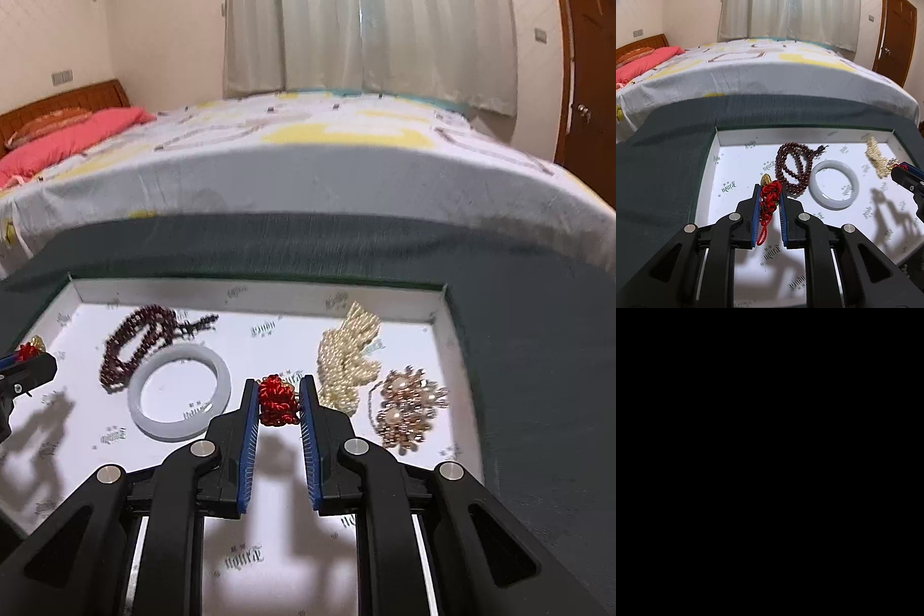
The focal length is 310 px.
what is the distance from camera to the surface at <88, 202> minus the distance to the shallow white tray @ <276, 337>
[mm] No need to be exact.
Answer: 251
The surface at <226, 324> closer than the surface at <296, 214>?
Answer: Yes
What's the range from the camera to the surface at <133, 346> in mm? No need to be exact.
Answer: 208
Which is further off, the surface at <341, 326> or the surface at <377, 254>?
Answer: surface at <377, 254>
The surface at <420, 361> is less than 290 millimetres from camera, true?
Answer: Yes
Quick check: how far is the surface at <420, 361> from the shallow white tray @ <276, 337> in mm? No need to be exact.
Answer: 100
